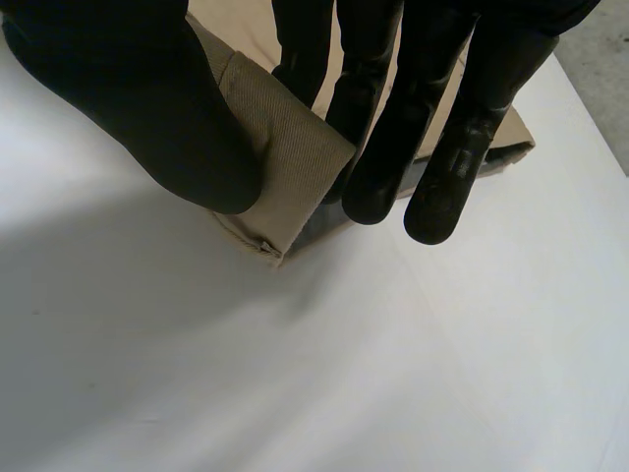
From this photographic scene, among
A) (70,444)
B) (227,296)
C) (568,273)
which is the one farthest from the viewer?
(568,273)

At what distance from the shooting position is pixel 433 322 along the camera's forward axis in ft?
0.789

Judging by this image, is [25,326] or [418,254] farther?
[418,254]

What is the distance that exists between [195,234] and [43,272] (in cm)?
6.0

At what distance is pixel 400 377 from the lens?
0.703 ft

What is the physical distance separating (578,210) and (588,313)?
12.6 centimetres

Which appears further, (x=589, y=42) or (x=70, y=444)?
(x=589, y=42)

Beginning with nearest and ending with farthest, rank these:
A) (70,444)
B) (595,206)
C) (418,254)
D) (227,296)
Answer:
(70,444) → (227,296) → (418,254) → (595,206)

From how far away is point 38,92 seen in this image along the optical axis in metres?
0.166

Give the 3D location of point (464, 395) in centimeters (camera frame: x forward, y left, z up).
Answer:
(23.5, -9.4, -10.0)

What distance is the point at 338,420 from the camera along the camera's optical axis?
0.614 feet

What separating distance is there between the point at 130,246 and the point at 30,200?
40mm

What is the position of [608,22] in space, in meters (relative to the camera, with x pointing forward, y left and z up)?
(0.547, -0.424, 0.300)

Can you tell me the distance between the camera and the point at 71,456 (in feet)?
0.437

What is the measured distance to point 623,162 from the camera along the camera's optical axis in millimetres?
584

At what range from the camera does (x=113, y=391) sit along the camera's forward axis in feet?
0.475

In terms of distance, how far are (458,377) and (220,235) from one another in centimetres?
16.9

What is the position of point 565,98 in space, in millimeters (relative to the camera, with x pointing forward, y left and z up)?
(554, -368, 194)

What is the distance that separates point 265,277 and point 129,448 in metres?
0.088

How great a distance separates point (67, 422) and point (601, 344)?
1.337 feet

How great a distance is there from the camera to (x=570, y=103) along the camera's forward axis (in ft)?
1.827

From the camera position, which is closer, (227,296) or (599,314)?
(227,296)

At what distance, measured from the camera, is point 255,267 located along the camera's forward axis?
0.189 meters
